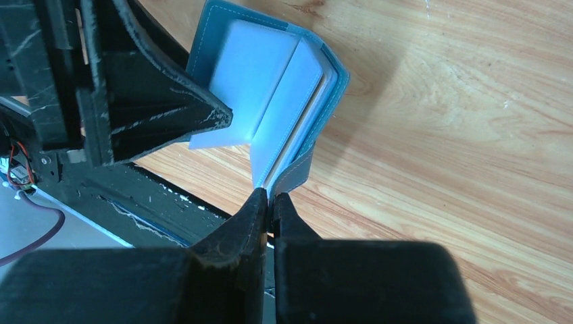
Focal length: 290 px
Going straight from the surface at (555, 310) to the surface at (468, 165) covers 131 mm.
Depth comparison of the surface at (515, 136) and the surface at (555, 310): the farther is the surface at (555, 310).
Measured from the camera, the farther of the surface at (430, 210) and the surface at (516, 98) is the surface at (430, 210).
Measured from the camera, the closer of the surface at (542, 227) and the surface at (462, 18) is the surface at (462, 18).
